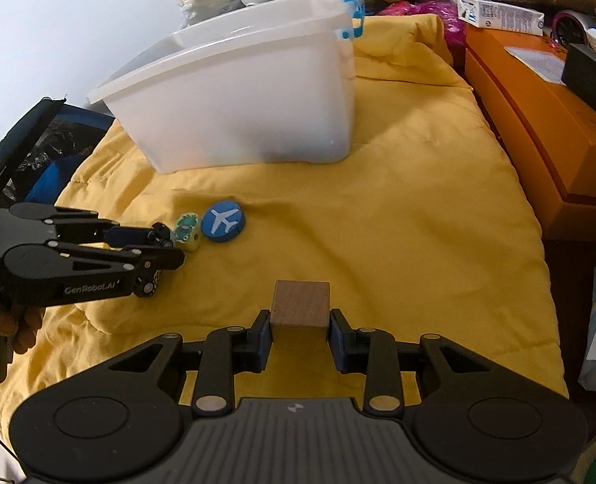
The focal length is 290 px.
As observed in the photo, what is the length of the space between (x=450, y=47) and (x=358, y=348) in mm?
452

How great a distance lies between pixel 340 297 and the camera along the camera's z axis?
0.610ft

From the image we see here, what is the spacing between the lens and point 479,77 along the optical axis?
286 mm

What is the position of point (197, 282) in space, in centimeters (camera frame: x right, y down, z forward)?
(-8.0, 3.2, 22.3)

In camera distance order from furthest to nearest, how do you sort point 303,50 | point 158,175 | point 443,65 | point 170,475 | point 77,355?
point 158,175
point 443,65
point 77,355
point 303,50
point 170,475

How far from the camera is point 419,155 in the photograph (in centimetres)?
24.1

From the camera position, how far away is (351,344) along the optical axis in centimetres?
9.6

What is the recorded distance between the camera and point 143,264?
7.49 inches

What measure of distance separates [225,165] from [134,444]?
0.952 ft

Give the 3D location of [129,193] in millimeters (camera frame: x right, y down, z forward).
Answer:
(-201, -59, 309)

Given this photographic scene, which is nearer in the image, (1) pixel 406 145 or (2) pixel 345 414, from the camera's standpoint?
(2) pixel 345 414

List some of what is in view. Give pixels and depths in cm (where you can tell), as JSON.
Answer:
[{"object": "yellow quilted cloth", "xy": [402, 228], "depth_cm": 20.2}, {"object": "plain brown wooden cube", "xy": [301, 304], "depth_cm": 13.1}, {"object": "orange box", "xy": [541, 113]}]

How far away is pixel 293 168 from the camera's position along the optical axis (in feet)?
0.893

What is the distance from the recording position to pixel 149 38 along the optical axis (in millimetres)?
649

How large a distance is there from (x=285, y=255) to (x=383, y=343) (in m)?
0.139

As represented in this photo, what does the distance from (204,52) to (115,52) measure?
0.877 metres

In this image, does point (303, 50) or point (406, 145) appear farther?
point (406, 145)

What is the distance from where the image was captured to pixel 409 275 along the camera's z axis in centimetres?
18.0
